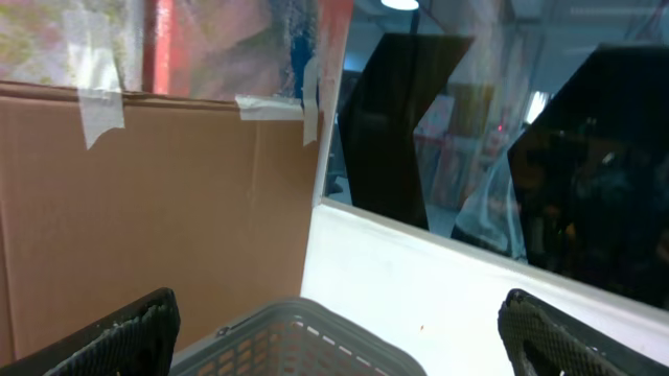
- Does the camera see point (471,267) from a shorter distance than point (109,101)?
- no
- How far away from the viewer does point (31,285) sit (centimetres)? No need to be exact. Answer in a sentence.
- In camera coordinates, point (31,285) has a depth of 41 centimetres.
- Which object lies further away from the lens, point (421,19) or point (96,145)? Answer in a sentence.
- Seen from the camera, of point (421,19) and point (96,145) the further one is point (421,19).
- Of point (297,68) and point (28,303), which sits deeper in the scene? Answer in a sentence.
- Between point (297,68) and point (28,303), the object deeper in the scene is point (297,68).
